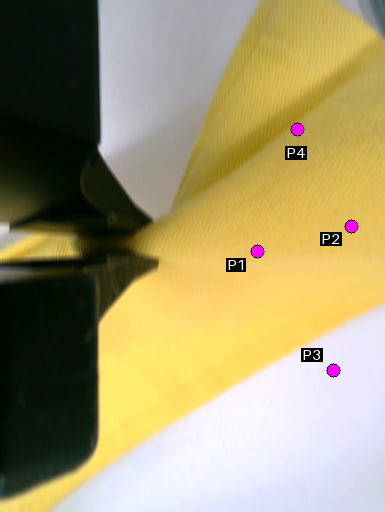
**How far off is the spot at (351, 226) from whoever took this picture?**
12.6 cm

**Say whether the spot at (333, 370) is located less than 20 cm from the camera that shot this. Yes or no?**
no

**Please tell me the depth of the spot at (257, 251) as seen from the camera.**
13.8 cm

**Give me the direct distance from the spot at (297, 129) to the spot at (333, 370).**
21.1 cm

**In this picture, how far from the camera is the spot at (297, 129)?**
12.5 cm

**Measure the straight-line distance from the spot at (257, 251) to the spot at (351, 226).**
3.8 cm

